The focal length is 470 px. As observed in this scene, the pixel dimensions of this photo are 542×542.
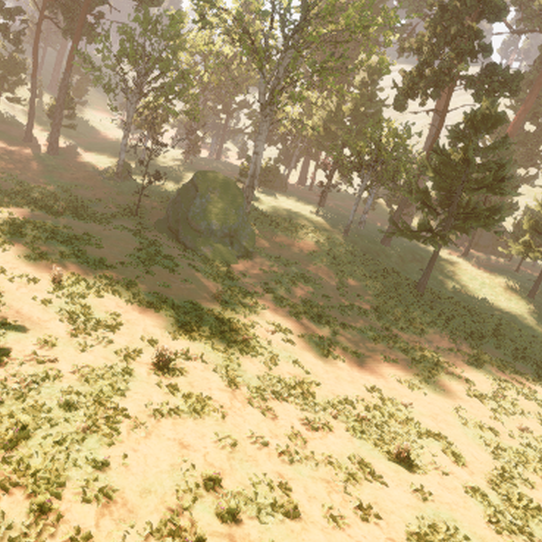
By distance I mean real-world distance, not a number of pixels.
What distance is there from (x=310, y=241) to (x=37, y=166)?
77.7 ft

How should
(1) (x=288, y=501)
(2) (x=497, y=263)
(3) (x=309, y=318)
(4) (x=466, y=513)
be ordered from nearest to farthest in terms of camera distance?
(1) (x=288, y=501) → (4) (x=466, y=513) → (3) (x=309, y=318) → (2) (x=497, y=263)

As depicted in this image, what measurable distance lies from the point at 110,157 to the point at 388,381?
36.7 metres

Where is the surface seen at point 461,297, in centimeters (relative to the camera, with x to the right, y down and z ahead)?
(1439, 181, 3817)

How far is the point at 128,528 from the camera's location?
10.6 m

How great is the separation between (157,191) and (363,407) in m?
26.2

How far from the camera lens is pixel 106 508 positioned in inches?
426

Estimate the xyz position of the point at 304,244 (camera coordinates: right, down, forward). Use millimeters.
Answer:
(2465, -2211, 37191)

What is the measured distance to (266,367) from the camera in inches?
786

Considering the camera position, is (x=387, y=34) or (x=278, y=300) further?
(x=387, y=34)

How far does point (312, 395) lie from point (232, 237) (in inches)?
641

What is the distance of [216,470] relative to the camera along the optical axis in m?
13.3

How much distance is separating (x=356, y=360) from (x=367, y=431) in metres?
5.90

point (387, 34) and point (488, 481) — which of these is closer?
point (488, 481)

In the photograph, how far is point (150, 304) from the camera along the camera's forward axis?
68.3ft

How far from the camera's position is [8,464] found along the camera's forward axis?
35.2 feet

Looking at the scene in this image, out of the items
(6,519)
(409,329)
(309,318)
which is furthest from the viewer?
(409,329)

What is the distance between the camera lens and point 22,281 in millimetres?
18547

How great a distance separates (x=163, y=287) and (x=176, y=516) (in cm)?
1325

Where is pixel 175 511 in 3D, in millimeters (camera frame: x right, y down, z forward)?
(-2310, 5607, 11428)

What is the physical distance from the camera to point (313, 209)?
47744 millimetres

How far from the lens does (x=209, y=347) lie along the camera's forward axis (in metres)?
19.4

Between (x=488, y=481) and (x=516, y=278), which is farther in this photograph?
(x=516, y=278)
